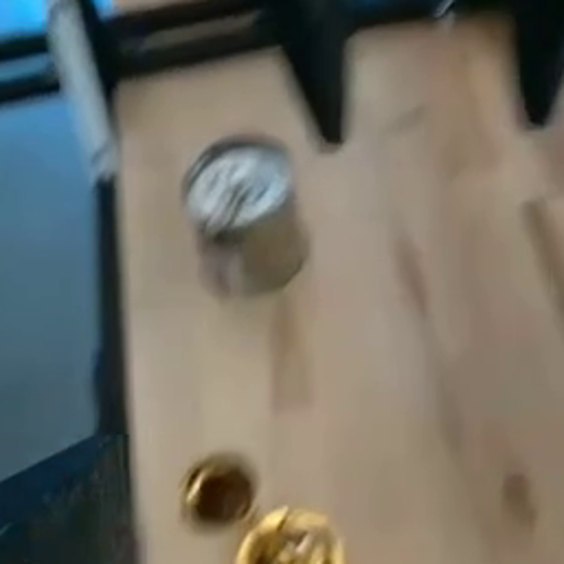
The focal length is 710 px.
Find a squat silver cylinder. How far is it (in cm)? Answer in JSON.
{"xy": [240, 183], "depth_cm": 48.7}
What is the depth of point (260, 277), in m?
0.534
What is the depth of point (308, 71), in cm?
19.9
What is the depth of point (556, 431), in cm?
47.8
